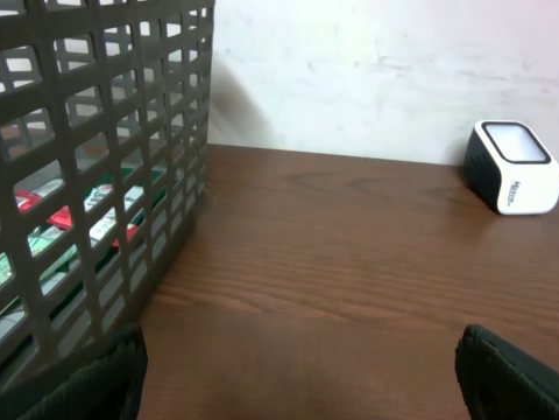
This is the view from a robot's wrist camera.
Operator: Hey, which is nearer the camera, the surface at x=340, y=126 or the surface at x=391, y=257?
A. the surface at x=340, y=126 B. the surface at x=391, y=257
Robot: B
Operator: In this picture, how far from the camera is the surface at x=490, y=33?
A. 19.6 inches B. 39.7 inches
Robot: A
Operator: Work out how far the surface at x=340, y=126 is from the surface at x=517, y=288.
A. 24.1 inches B. 13.5 inches
Robot: B
Operator: Give me the depth of the surface at x=387, y=152.
A. 16.3 inches B. 11.1 inches C. 34.7 inches D. 23.8 inches
Robot: D
Operator: What is the depth value of the surface at x=517, y=288?
A. 14.0 inches B. 7.0 inches
Robot: A
Operator: What's the distance to the surface at x=135, y=372 from the camera position?
A. 6.6 inches B. 3.6 inches
Robot: B
Operator: Is the surface at x=384, y=154 less than 10 inches away from where the picture was taken?
A. Yes B. No
Robot: B
